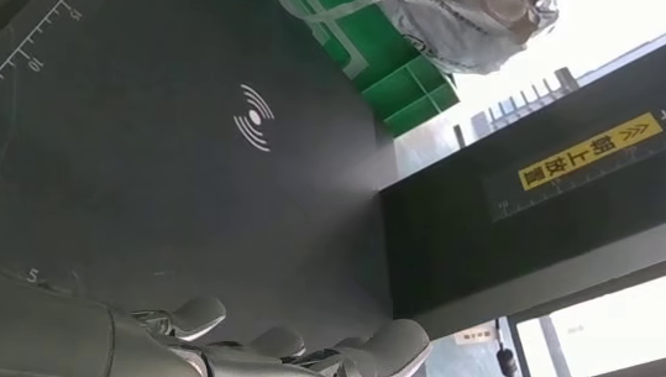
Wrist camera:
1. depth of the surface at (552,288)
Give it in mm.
That's 358 millimetres.
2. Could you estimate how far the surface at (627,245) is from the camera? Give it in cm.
Approximately 33.2 centimetres.
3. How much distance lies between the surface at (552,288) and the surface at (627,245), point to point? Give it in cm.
Somewhere around 5.2 centimetres.
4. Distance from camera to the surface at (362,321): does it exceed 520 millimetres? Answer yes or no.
No
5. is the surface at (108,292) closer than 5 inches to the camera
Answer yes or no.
No
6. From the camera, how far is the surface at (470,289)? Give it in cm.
Its depth is about 37.0 centimetres.
